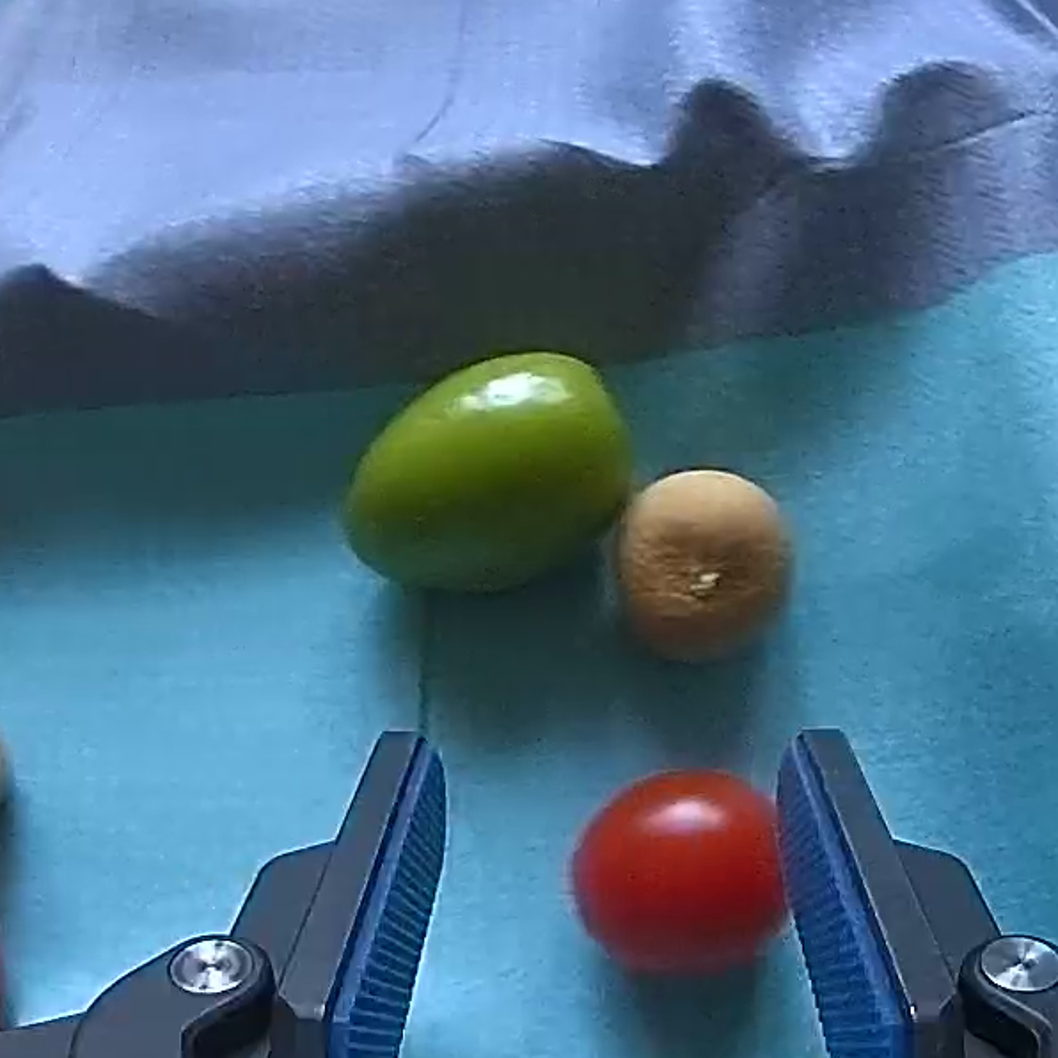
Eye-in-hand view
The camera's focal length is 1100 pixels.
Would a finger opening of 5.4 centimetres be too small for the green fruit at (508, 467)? no
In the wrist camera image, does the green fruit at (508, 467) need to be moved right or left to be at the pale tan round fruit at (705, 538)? right
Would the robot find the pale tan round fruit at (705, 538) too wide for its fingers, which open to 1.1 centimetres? yes
